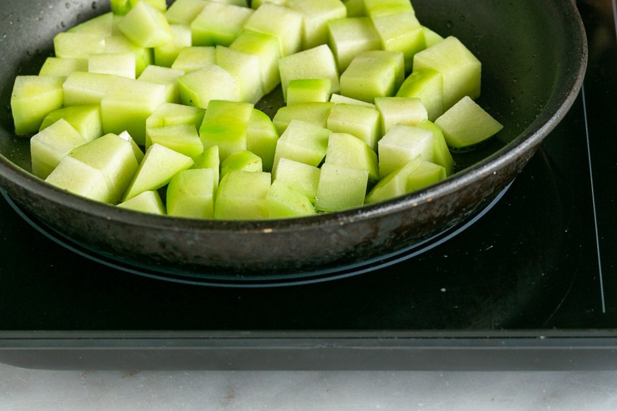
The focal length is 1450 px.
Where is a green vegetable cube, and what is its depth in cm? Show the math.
Location: (453, 69)
Edges: (434, 44), (475, 98)
Size in the image = √((475 − 434)² + (98 − 44)²) = 68 px
True size ≈ 2.7 cm
Depth = focal length × true size ÷ size in the image = 1450 × 2.7 ÷ 68 = 57.6 cm
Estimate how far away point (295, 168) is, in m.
0.54
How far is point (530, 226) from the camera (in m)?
0.53
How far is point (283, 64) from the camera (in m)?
0.60
